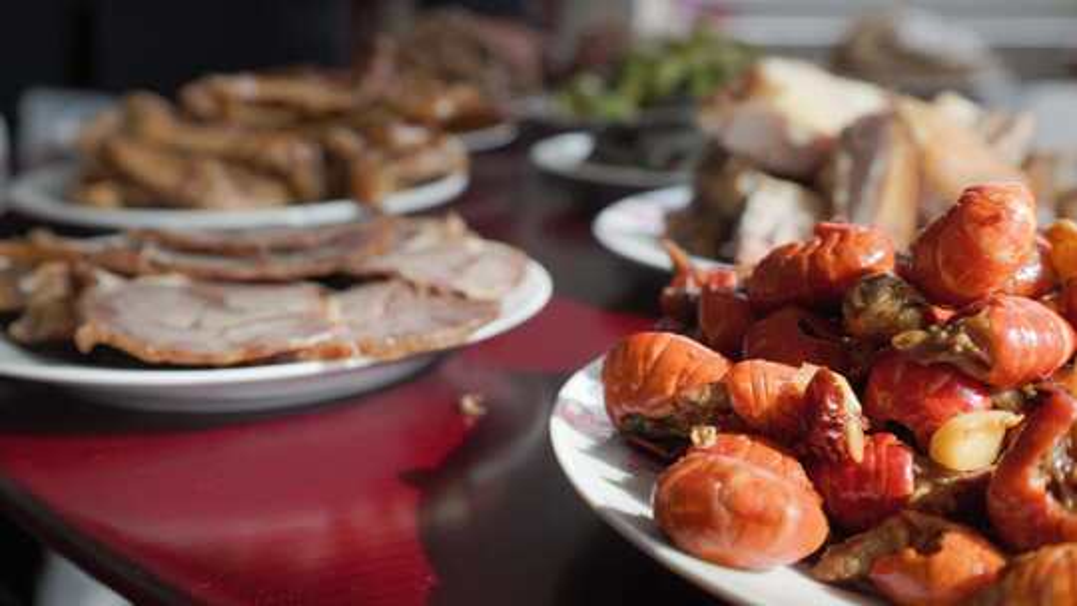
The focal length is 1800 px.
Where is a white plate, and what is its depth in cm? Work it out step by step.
Location: (591, 172)
Edges: (531, 148), (687, 180)
Size in the image = sqrt((687 - 531)**2 + (180 - 148)**2) = 159 px
Actual size ~ 9.7 cm
Depth = focal length * actual size / size in the image = 1800 * 9.7 / 159 = 109.8 cm
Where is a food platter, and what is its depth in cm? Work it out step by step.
Location: (320, 212)
Edges: (12, 204), (455, 196)
Size in the image = sqrt((455 - 12)**2 + (204 - 196)**2) = 443 px
Actual size ~ 24.4 cm
Depth = focal length * actual size / size in the image = 1800 * 24.4 / 443 = 99.1 cm
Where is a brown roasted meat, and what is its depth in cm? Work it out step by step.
Location: (310, 254)
Edges: (34, 246), (525, 258)
Size in the image = sqrt((525 - 34)**2 + (258 - 246)**2) = 491 px
Actual size ~ 21.5 cm
Depth = focal length * actual size / size in the image = 1800 * 21.5 / 491 = 78.8 cm
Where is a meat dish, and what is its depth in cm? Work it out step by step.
Location: (842, 158)
Edges: (695, 174), (1058, 162)
Size in the image = sqrt((1058 - 695)**2 + (174 - 162)**2) = 363 px
Actual size ~ 17.2 cm
Depth = focal length * actual size / size in the image = 1800 * 17.2 / 363 = 85.3 cm
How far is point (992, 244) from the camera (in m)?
0.604
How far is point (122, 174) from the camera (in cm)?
100.2
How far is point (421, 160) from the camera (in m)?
1.038
